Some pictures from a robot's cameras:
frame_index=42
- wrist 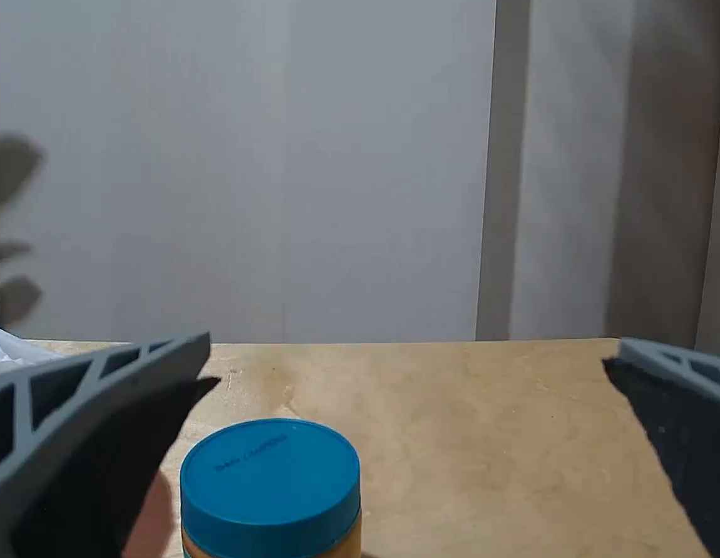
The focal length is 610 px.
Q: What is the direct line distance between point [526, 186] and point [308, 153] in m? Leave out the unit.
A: 0.66
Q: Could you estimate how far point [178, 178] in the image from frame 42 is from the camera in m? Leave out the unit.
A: 1.63
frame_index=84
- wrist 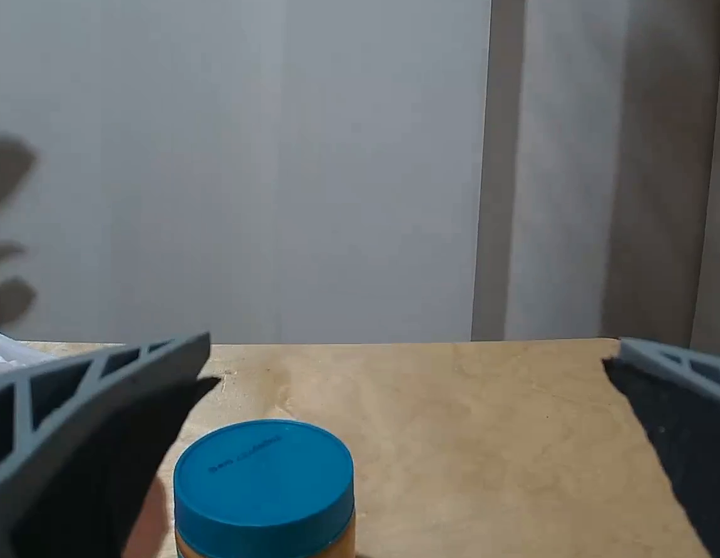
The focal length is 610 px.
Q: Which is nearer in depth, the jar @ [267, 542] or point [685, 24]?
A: jar @ [267, 542]
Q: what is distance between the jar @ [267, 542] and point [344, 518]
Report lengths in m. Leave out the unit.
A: 0.03
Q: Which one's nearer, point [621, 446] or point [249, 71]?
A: point [621, 446]
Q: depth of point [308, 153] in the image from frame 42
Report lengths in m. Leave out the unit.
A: 1.45
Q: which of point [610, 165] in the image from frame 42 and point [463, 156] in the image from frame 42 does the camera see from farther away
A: point [610, 165] in the image from frame 42
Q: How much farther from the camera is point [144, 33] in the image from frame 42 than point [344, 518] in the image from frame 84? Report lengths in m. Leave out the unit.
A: 1.26
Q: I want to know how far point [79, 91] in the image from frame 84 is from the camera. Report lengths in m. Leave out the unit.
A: 1.54
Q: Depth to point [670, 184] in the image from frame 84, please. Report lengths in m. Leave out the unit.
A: 1.75
